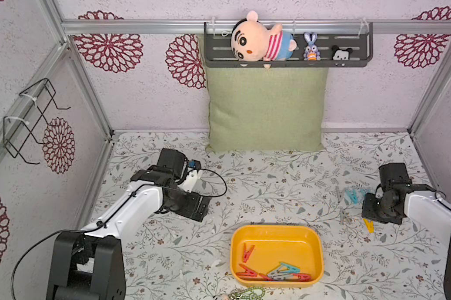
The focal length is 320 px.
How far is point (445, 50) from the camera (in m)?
1.05
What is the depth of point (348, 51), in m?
0.94
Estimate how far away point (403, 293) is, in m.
0.86
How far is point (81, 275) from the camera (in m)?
0.49
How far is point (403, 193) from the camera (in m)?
0.68
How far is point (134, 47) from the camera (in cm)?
102.6
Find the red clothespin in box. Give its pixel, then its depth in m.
(246, 253), 0.919 m
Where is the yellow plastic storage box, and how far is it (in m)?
(301, 246), 0.935 m
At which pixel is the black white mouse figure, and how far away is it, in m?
(338, 54), 0.936 m
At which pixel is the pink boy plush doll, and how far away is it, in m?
(252, 41), 0.857 m
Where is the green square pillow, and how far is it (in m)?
(251, 109), 1.025 m
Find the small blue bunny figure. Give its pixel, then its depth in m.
(312, 53), 0.917 m
